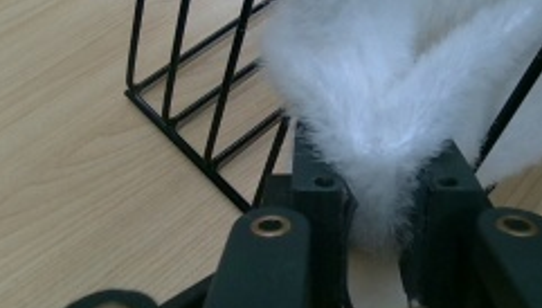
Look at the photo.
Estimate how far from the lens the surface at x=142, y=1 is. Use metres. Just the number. 0.224
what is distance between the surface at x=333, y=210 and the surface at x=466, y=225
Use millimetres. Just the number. 21
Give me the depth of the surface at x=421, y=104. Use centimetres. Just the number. 8.8
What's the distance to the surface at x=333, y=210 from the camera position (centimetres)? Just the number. 8.1
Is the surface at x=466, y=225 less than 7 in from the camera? Yes
